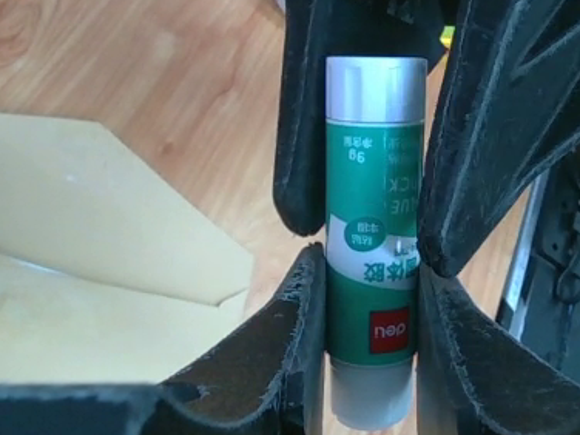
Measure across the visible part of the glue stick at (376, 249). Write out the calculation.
Real size: about 7.5 cm
Opposite edges: (376, 57), (376, 429)
Size in pixels = 429 - 57 = 372 px
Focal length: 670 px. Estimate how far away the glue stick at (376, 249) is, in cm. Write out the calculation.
Distance from the camera = focal length * real size / size in pixels = 670 * 7.5 / 372 = 13.5 cm
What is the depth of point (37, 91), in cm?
36.0
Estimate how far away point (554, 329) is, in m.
0.521
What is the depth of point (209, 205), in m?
0.396
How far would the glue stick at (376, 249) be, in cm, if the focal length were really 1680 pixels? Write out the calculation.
Distance from the camera = focal length * real size / size in pixels = 1680 * 7.5 / 372 = 33.9 cm
